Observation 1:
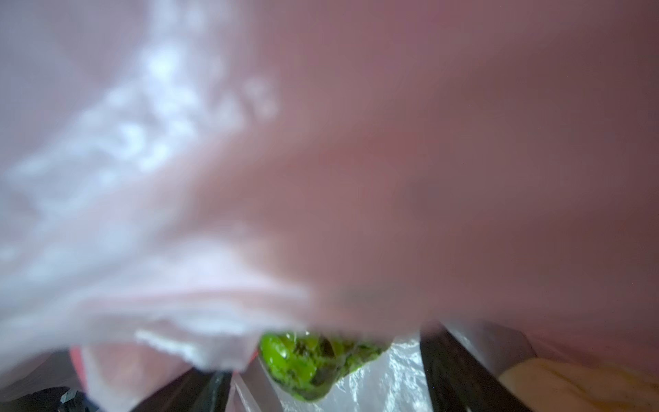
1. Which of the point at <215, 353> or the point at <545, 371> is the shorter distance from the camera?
The point at <215, 353>.
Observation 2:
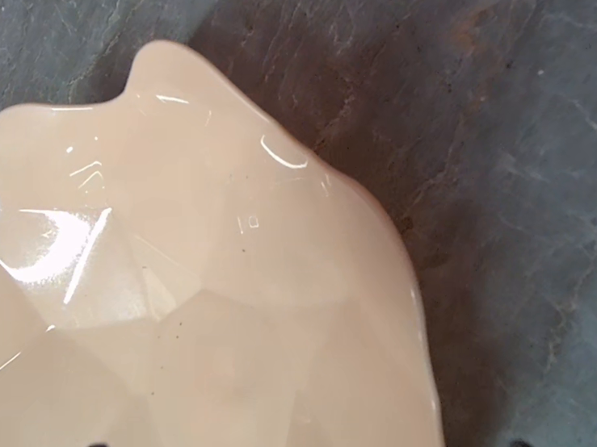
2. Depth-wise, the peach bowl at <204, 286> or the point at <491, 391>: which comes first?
The point at <491, 391>.
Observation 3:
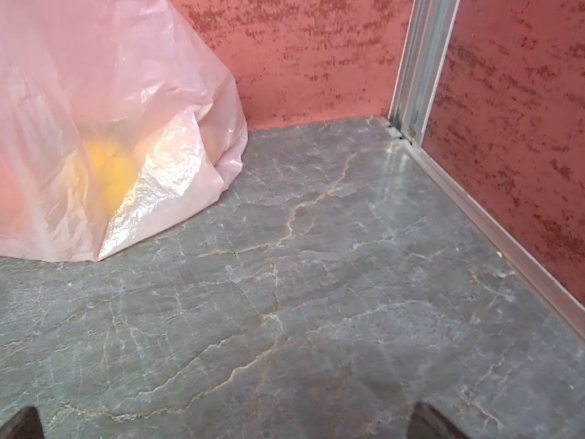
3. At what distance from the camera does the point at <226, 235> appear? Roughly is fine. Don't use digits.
Three hundred eleven millimetres.
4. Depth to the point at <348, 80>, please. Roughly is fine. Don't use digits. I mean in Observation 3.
Four hundred seventy-six millimetres.
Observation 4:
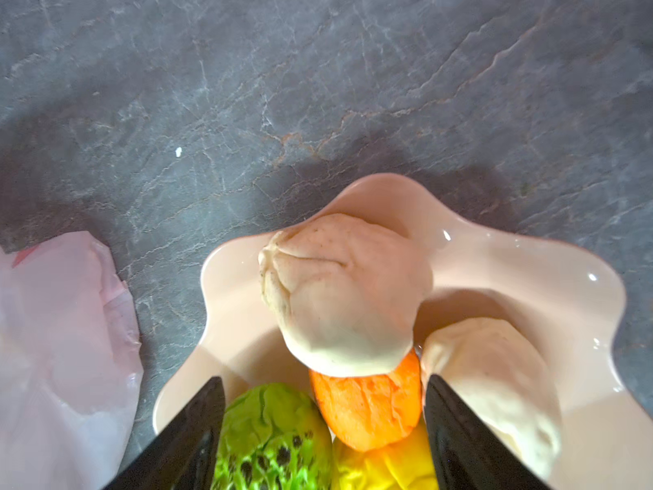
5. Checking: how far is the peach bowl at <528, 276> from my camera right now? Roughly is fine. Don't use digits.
One hundred thirty-six millimetres.
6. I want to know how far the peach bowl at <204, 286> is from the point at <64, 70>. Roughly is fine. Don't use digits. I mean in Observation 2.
One hundred sixty millimetres.
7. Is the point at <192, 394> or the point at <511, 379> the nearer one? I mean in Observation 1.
The point at <192, 394>.
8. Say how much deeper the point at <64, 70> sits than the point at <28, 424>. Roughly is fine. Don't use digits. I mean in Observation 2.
Forty-nine millimetres.
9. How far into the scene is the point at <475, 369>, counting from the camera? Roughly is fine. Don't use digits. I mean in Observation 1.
Sixty-eight millimetres.
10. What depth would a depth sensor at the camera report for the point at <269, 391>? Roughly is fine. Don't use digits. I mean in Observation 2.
Two hundred twenty-eight millimetres.
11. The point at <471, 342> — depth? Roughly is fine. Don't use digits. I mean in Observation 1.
One hundred twenty-two millimetres.
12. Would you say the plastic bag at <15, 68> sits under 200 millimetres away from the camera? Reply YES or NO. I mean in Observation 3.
YES.
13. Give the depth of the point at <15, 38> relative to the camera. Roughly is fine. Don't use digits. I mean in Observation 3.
One hundred thirty-nine millimetres.
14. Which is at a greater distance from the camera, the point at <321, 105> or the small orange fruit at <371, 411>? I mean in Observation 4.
The point at <321, 105>.
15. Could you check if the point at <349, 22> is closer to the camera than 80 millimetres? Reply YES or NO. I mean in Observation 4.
NO.
